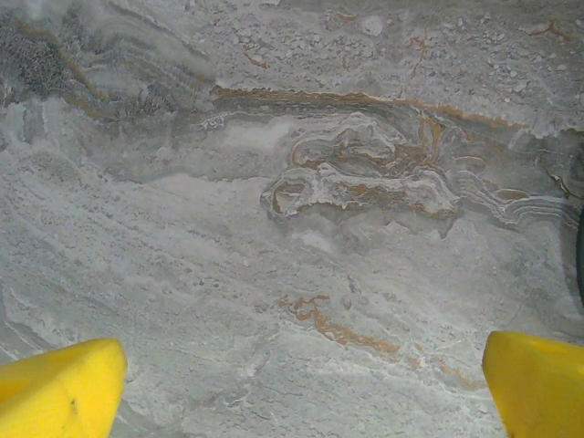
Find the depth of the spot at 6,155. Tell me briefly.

The spot at 6,155 is at a depth of 7.7 in.

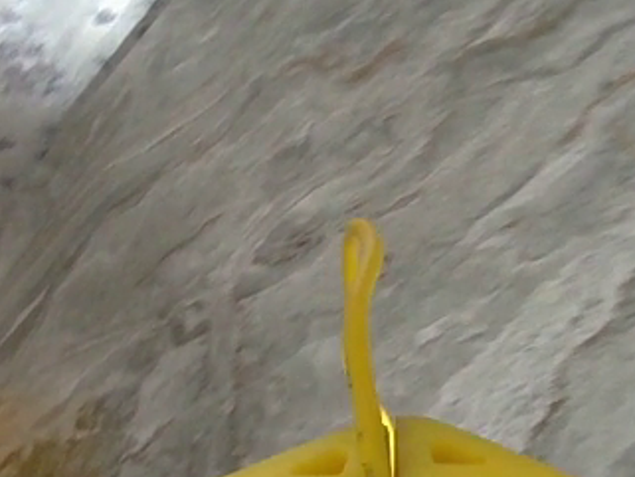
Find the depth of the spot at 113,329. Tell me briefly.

The spot at 113,329 is at a depth of 15.3 in.

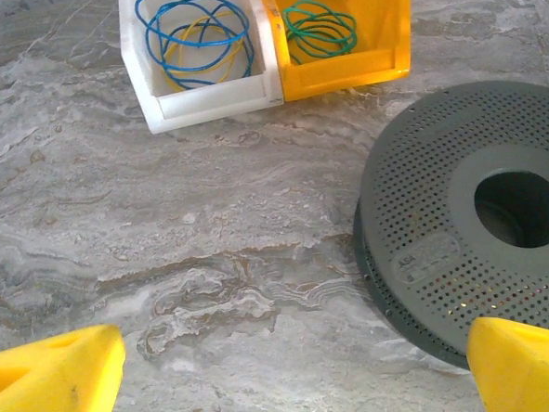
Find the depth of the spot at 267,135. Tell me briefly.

The spot at 267,135 is at a depth of 13.6 in.

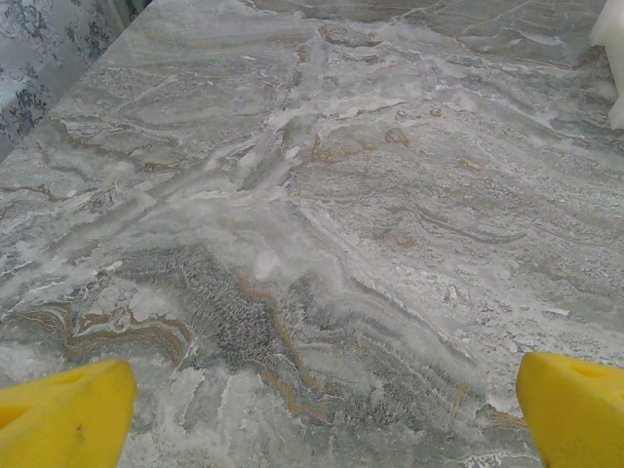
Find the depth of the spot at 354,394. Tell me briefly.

The spot at 354,394 is at a depth of 5.5 in.

